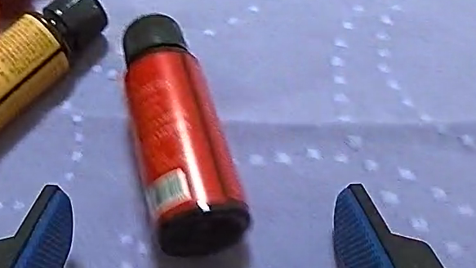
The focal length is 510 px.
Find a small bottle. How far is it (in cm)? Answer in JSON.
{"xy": [187, 167], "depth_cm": 11.5}
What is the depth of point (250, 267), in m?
0.117
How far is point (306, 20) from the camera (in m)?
0.167
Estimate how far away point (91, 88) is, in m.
0.161
